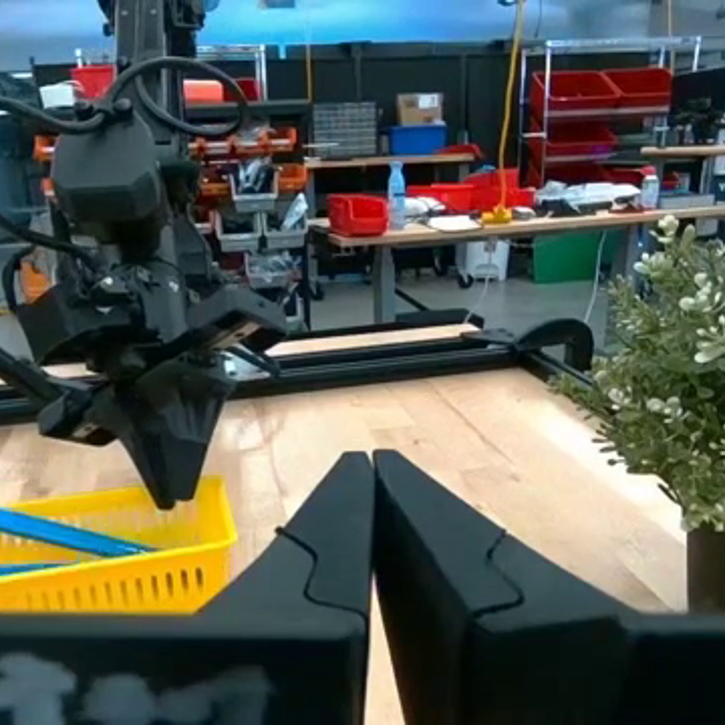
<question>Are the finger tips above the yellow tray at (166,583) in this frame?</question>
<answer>yes</answer>
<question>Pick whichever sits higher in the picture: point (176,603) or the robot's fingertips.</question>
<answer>the robot's fingertips</answer>
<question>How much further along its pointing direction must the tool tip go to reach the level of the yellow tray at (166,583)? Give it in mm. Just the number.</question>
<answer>162</answer>
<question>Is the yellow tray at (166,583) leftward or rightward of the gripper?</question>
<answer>left</answer>
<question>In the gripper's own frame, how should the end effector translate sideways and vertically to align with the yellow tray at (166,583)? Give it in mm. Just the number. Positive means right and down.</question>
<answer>[-79, 154]</answer>
